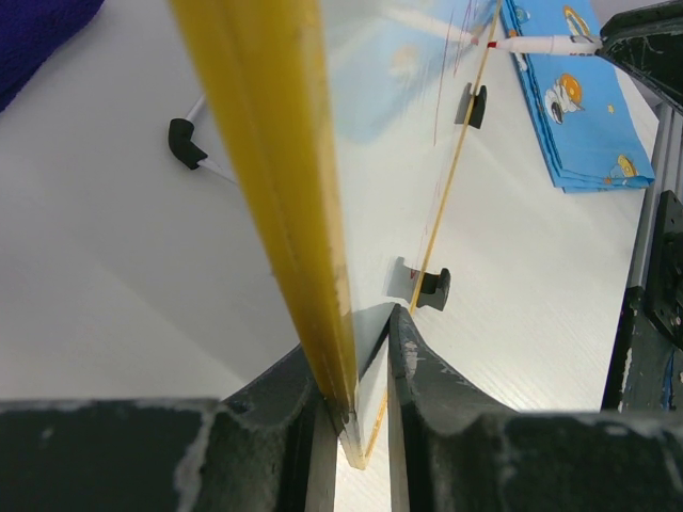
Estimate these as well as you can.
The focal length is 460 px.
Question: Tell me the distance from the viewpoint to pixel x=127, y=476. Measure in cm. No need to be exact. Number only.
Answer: 3

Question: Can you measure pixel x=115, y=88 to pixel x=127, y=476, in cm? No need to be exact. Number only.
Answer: 23

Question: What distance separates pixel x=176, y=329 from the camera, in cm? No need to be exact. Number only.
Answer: 20

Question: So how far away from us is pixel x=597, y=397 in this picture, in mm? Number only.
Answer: 353

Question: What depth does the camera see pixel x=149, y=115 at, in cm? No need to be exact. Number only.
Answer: 23

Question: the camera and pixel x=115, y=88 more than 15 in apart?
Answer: no

